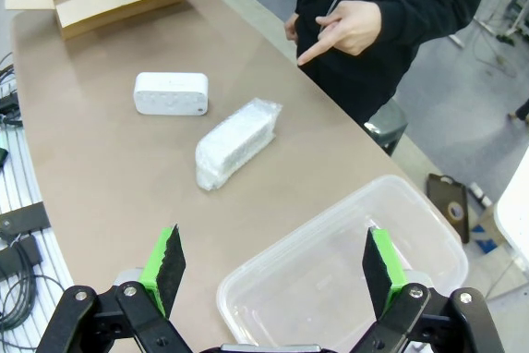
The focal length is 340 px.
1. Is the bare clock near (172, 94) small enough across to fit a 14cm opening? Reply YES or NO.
YES
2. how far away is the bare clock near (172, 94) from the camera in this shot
The camera is 581mm from the bare clock near (172, 94).
